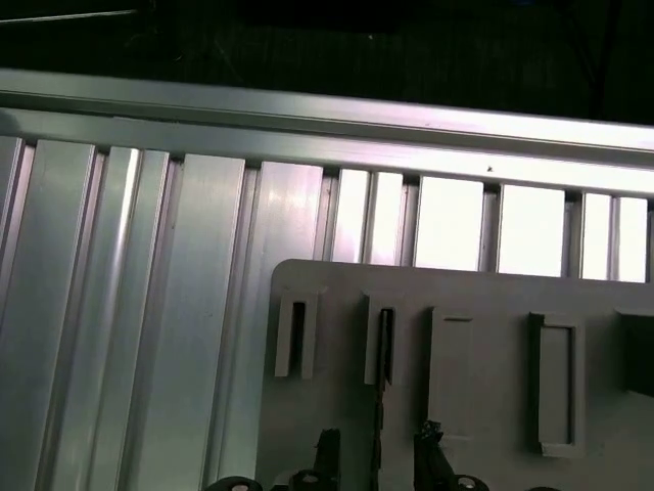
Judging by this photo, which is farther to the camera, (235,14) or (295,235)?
(235,14)

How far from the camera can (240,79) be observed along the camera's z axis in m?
1.070

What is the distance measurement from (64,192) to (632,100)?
130.6 cm

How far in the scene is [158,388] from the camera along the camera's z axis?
190mm

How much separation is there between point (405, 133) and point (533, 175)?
67mm

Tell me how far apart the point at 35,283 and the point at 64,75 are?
0.103 metres

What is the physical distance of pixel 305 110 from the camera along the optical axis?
197 mm

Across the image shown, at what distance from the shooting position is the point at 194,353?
191 millimetres

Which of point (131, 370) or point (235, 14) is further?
point (235, 14)

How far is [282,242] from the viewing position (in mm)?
194

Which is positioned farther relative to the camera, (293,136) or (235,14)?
(235,14)

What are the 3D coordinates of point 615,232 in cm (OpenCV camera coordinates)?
(14.1, -0.8, 19.5)

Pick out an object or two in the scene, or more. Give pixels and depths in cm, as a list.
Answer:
- ram (385, 343): 16.5 cm

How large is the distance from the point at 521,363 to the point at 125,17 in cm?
129.8

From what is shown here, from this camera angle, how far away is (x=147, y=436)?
0.189m

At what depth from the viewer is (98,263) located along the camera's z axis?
193 millimetres

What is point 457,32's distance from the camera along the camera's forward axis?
1073 mm

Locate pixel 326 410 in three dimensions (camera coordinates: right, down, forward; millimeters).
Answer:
(0, 73, 184)
